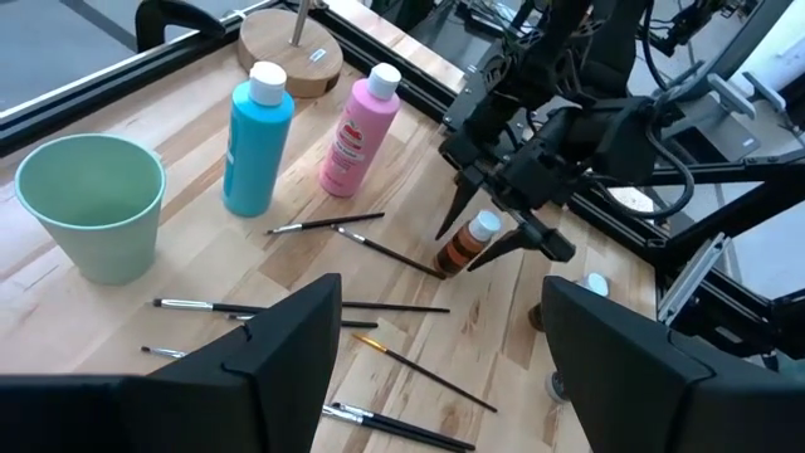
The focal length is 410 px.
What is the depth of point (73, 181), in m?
0.298
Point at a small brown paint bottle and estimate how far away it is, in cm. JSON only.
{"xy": [466, 246], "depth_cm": 43.9}
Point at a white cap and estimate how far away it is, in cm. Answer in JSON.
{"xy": [384, 76], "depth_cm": 37.7}
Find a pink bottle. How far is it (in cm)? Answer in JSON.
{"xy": [372, 105], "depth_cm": 38.7}
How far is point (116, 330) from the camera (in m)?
0.322
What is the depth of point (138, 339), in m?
0.325
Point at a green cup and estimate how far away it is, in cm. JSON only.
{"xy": [91, 176], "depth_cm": 30.7}
